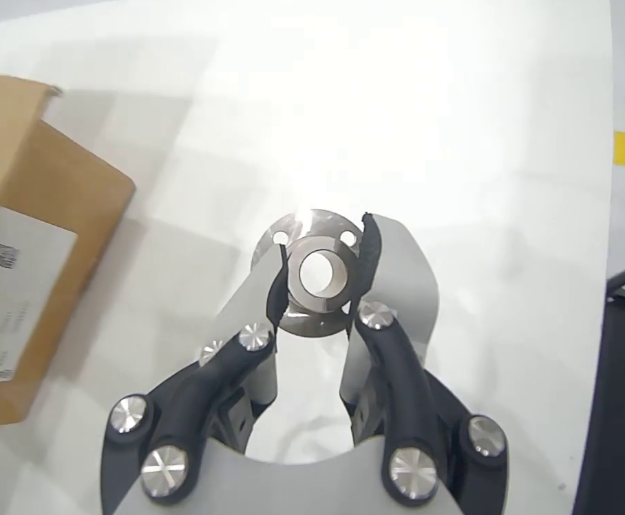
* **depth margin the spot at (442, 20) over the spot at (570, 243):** 6.6 centimeters
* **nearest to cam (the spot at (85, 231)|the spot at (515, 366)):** the spot at (515, 366)
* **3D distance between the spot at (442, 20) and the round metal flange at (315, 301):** 29.1 centimeters
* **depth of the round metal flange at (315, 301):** 12.6 centimeters
